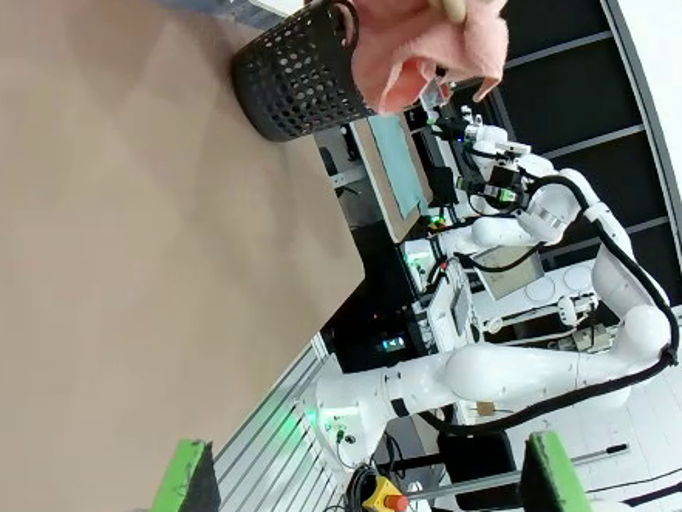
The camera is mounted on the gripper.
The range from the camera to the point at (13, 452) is 14 inches.
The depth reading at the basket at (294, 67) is 35 inches.
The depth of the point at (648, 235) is 156 inches.
